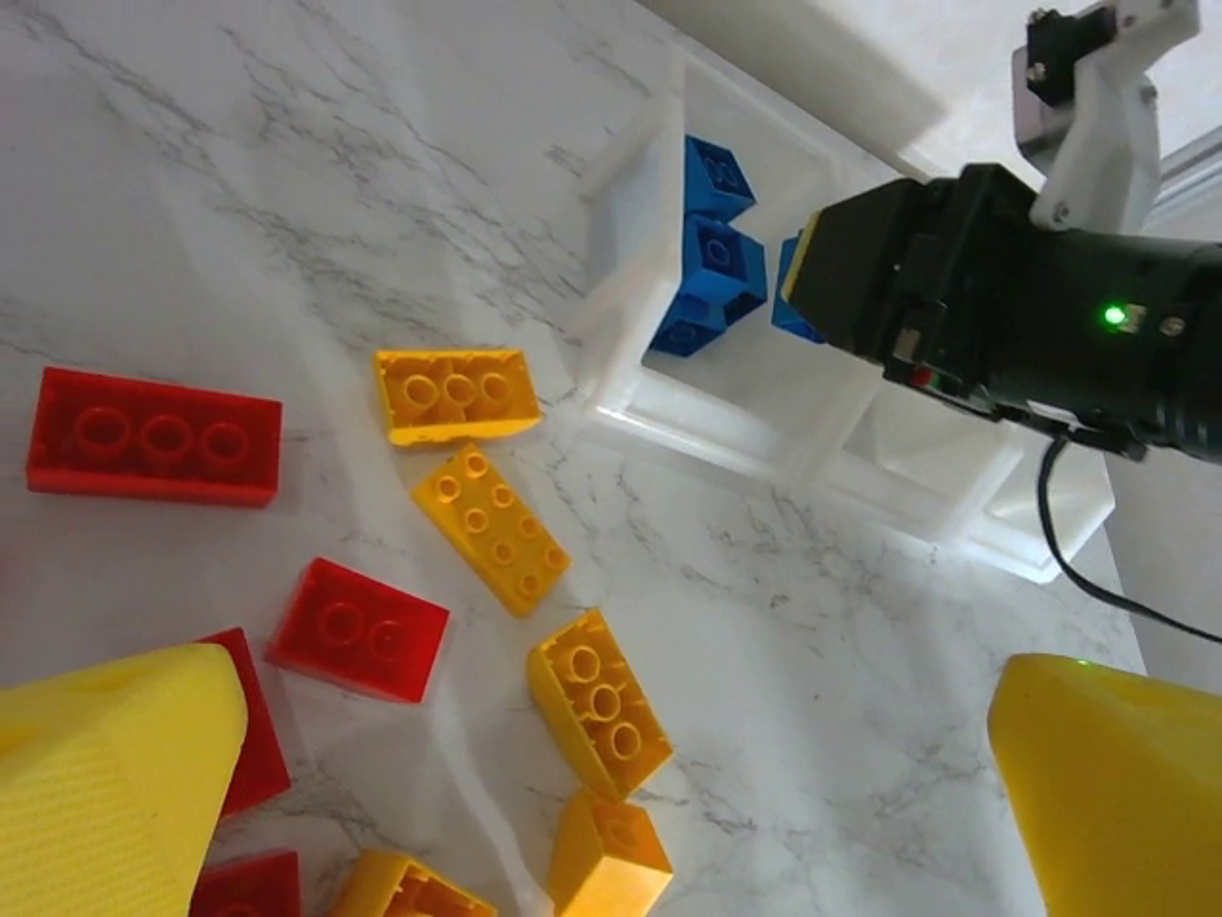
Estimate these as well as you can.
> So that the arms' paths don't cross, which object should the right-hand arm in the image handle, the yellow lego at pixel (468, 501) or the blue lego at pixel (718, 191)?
The blue lego
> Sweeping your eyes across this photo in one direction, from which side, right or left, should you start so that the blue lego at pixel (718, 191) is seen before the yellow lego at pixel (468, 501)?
Right
